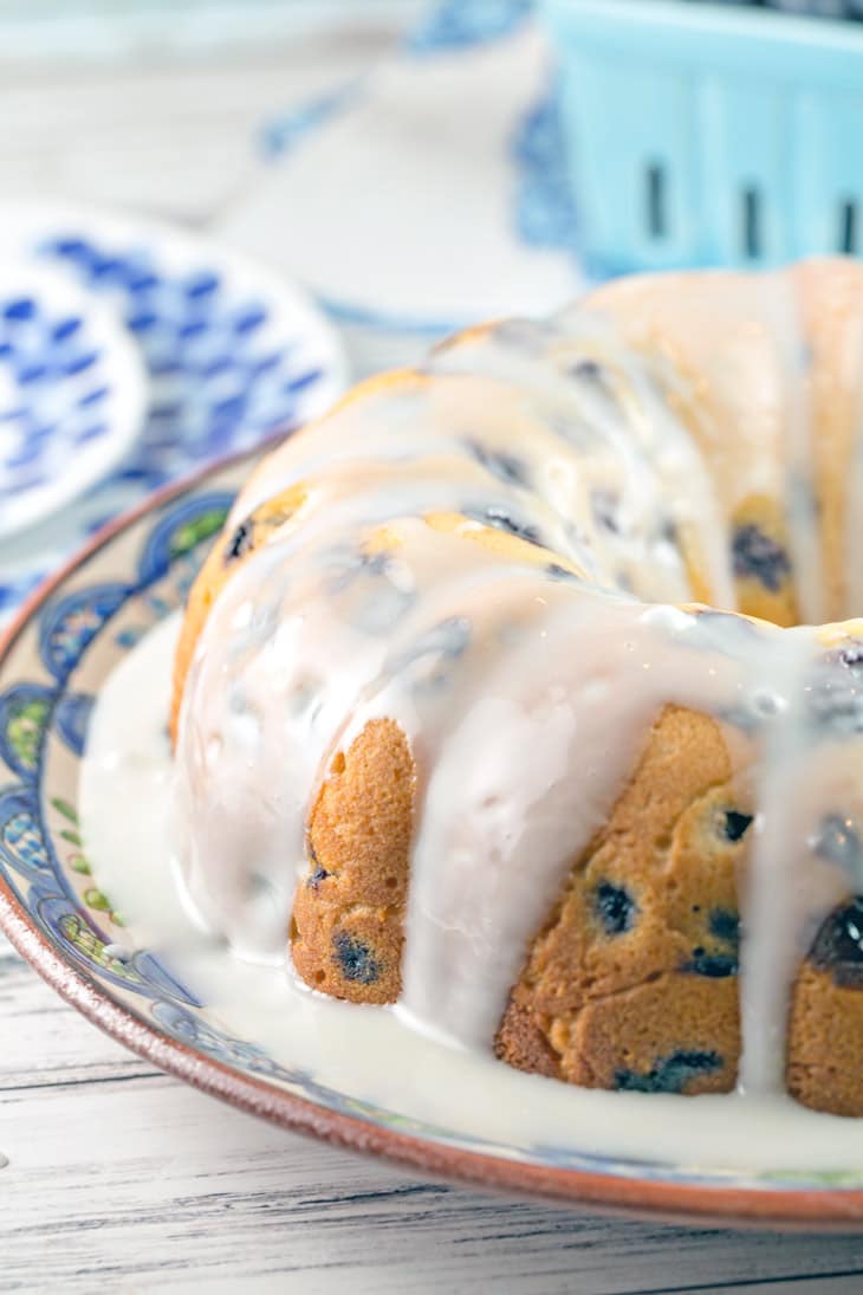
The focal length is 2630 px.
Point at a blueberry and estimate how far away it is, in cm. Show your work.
Pixel: (669, 1073)
Edge pixels: (615, 1087), (721, 1057)
Span in the image = √((721 − 615)² + (1087 − 1057)²) = 110 px
Physical span ≈ 1.6 cm
Distance = focal length × physical span ÷ span in the image = 2630 × 1.6 ÷ 110 = 38.3 cm
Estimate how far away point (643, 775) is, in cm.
37.9
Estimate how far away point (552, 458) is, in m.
0.449
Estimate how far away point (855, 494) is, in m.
0.476
